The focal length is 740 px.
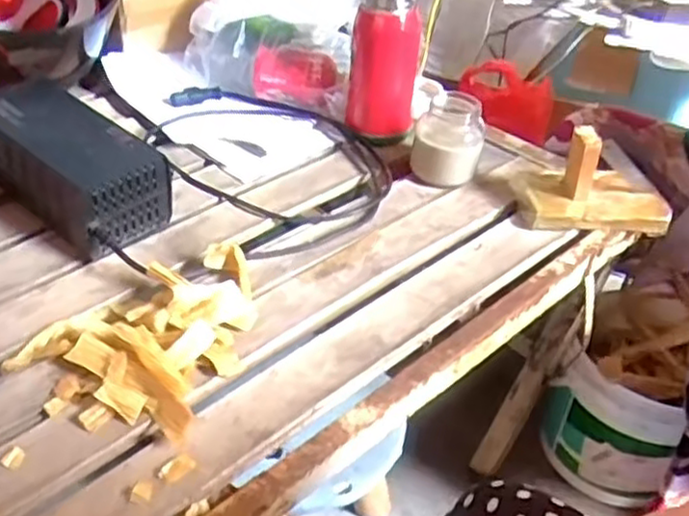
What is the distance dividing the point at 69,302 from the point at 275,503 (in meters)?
0.269

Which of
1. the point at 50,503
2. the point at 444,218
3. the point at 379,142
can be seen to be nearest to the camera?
the point at 50,503

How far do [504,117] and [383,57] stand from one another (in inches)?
16.49

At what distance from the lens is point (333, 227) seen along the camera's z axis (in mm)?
781

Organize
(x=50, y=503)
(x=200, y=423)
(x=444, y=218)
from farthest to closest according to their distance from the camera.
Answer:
(x=444, y=218) → (x=200, y=423) → (x=50, y=503)

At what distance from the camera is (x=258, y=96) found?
3.085 ft

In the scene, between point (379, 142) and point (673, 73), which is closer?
point (379, 142)

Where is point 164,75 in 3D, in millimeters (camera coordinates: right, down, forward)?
(-241, -244, 984)

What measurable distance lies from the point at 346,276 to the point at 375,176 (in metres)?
0.188

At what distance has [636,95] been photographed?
4.105 feet

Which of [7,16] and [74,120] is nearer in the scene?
[74,120]

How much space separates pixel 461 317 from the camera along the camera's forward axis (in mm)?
697

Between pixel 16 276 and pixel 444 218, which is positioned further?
pixel 444 218

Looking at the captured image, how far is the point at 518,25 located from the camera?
1344 mm

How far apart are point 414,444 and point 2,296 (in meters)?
0.576

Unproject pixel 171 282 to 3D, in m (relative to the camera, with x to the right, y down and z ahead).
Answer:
(-0.154, 0.022, 0.654)

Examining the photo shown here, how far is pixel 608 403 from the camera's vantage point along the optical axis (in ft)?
2.998

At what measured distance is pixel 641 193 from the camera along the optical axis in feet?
2.749

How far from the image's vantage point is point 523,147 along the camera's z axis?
927 millimetres

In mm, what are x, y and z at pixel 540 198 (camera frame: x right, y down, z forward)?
(211, -64, 817)

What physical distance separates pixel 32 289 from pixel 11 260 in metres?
0.056

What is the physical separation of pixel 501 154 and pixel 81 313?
54.4 centimetres

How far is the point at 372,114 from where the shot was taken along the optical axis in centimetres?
95.2
